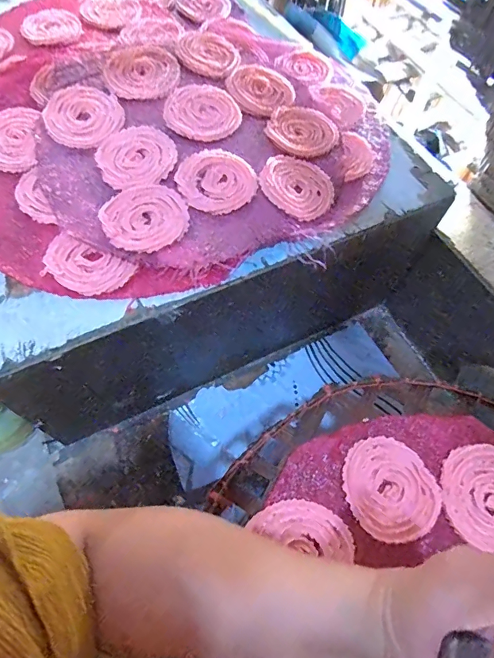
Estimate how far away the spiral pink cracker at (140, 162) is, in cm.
44.0
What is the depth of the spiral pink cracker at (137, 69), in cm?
49.7
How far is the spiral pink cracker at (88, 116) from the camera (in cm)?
46.6
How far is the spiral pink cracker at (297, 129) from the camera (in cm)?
49.0
